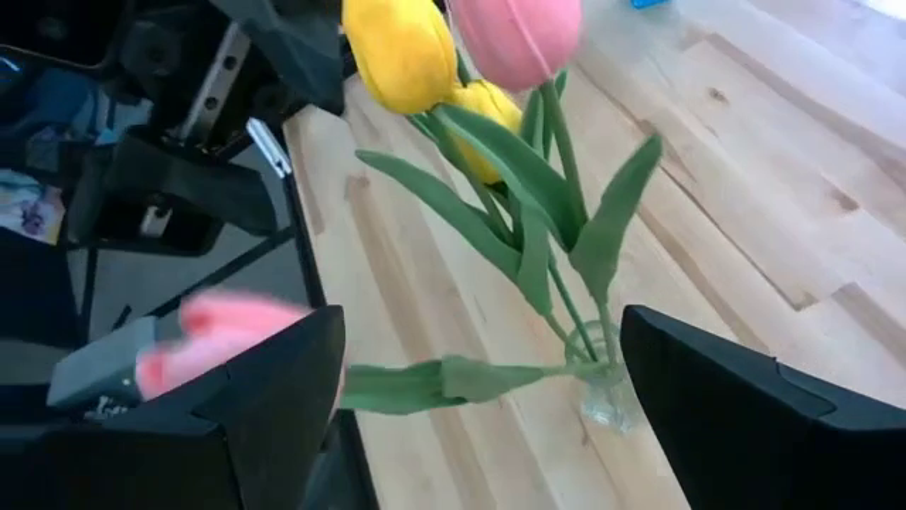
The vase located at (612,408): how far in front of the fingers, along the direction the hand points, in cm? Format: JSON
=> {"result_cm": 19.2}
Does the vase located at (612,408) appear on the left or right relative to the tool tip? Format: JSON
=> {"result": "right"}
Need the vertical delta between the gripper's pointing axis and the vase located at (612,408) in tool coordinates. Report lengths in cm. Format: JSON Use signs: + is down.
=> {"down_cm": 18.3}
